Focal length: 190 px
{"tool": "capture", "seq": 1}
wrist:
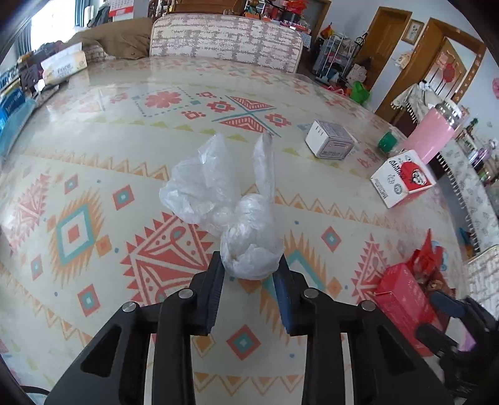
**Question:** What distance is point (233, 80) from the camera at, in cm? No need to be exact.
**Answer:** 30cm

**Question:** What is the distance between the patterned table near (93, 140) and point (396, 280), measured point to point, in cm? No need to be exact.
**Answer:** 35cm

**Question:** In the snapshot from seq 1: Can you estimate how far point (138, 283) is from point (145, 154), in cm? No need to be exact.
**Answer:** 12cm

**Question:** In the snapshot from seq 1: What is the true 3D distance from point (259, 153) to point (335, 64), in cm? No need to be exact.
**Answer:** 393cm

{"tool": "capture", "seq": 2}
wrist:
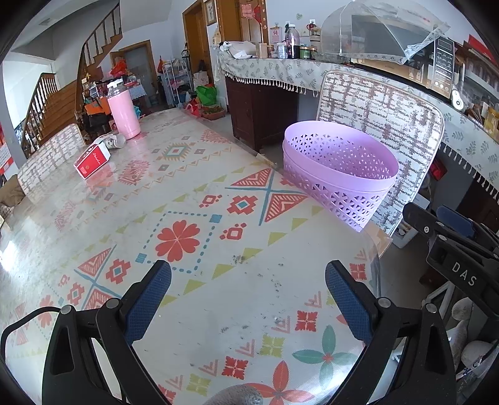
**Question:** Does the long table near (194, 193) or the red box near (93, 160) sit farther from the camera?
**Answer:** the red box

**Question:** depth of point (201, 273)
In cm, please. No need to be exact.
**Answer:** 17cm

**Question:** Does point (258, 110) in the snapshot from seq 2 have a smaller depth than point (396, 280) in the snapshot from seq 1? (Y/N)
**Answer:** N

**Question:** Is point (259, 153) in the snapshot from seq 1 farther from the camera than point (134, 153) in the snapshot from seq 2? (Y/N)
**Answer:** N

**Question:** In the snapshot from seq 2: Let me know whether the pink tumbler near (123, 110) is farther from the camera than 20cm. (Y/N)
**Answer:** Y

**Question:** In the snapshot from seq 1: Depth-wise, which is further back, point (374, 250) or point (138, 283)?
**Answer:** point (374, 250)

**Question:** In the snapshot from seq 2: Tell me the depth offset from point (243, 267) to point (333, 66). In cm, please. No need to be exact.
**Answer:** 49cm

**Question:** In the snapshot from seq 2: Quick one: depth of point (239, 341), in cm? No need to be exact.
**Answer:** 12cm

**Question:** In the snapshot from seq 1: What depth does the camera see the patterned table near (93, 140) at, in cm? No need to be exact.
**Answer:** 16cm

